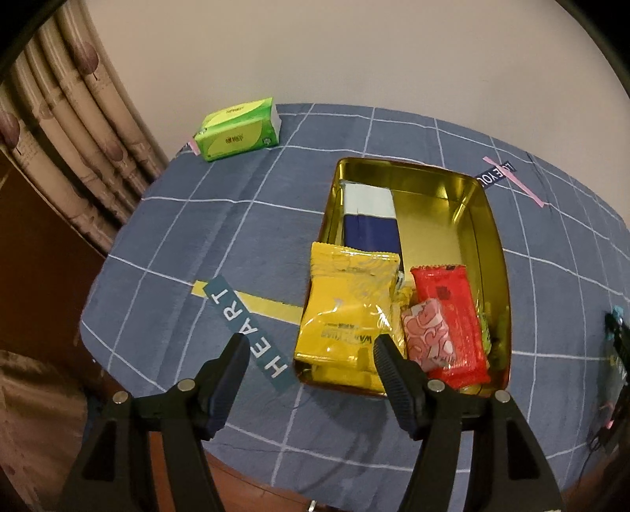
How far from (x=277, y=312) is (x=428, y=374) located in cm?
15.0

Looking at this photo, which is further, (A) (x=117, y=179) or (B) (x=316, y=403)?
(A) (x=117, y=179)

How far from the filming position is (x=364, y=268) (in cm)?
18.4

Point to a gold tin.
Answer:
(488, 221)

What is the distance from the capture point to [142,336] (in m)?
0.238

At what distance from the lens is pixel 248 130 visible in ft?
1.075

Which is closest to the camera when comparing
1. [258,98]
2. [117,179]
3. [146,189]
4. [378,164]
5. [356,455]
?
[356,455]

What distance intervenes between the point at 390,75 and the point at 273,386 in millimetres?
527

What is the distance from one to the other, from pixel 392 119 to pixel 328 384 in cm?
44.9

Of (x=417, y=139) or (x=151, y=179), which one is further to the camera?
(x=151, y=179)

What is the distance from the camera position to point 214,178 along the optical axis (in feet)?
1.141

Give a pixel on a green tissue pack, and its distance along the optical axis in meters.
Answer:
[238, 128], 0.321 meters

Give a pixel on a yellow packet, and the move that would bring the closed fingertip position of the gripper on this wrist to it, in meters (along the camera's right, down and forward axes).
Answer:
[347,307], offset (0.024, -0.012, 0.024)

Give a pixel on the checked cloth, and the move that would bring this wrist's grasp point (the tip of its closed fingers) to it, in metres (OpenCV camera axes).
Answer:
(196,236), offset (-0.152, -0.082, 0.164)

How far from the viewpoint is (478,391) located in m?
0.150

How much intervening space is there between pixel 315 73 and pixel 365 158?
29.7 centimetres

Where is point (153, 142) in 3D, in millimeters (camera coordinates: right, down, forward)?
(-564, -464, 641)

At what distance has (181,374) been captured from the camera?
0.212 m

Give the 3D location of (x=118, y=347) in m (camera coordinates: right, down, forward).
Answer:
(-0.256, 0.100, 0.234)

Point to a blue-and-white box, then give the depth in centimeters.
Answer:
[370,220], 22.3 centimeters

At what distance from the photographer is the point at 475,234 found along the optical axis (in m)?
0.240

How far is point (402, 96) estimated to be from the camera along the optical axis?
357mm

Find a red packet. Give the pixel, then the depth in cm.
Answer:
[452,315], 17.2 cm
